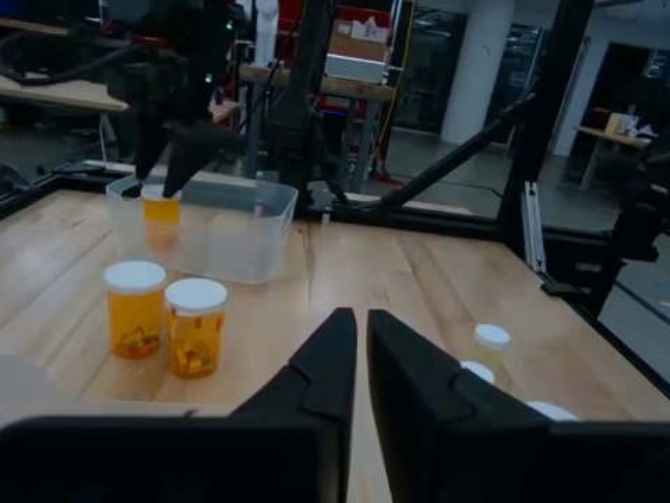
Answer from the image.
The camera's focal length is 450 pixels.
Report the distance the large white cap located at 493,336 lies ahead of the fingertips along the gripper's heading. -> 22.0 cm
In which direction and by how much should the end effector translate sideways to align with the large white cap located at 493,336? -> 12.1 cm right
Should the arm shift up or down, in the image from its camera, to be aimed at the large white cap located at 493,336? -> down
